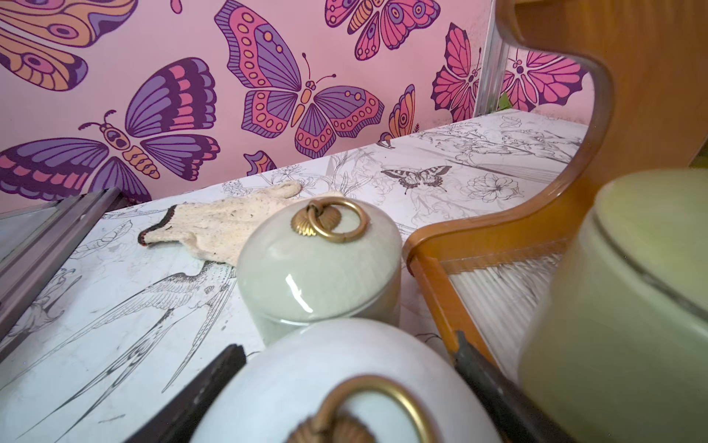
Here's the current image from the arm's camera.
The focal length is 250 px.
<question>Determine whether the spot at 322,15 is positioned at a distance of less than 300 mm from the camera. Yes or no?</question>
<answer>no</answer>
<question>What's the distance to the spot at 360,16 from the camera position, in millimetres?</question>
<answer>around 406 mm</answer>
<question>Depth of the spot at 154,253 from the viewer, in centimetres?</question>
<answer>around 25.1 cm</answer>
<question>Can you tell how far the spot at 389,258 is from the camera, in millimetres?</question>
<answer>around 96 mm</answer>
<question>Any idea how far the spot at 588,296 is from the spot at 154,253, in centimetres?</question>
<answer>around 32.0 cm</answer>
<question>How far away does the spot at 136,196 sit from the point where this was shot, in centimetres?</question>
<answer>around 41.5 cm</answer>
